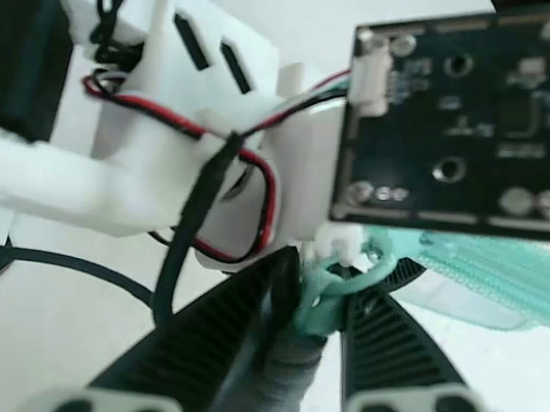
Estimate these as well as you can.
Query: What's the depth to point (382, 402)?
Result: About 7.5 cm
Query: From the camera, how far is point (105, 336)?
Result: About 29.6 cm
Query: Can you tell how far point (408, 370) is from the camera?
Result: About 8.5 cm
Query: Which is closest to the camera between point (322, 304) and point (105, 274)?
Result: Point (322, 304)
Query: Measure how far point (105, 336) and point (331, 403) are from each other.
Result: About 15.9 cm
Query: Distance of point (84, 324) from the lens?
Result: About 29.4 cm
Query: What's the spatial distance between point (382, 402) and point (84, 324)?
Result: About 26.1 cm
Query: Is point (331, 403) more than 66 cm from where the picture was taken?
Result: No
